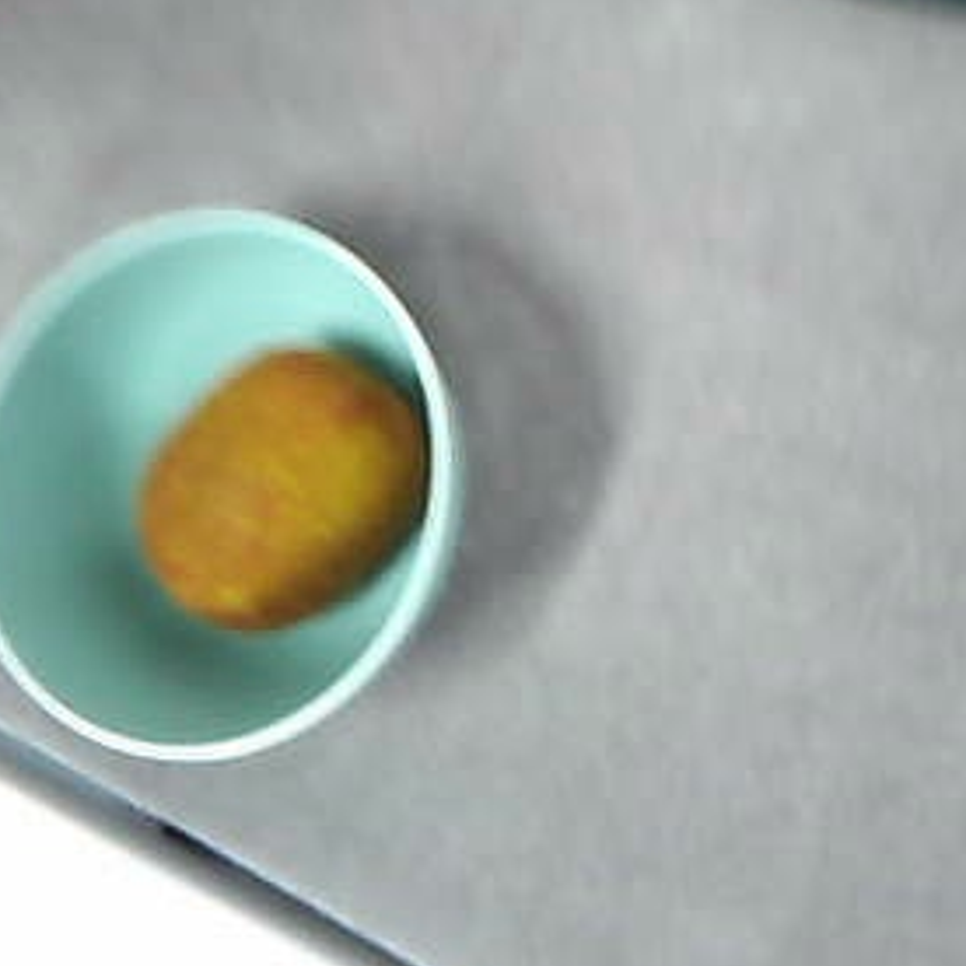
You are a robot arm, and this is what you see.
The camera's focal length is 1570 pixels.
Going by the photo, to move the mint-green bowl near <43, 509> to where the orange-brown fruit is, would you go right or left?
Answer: Right
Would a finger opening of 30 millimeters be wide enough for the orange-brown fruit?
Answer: No
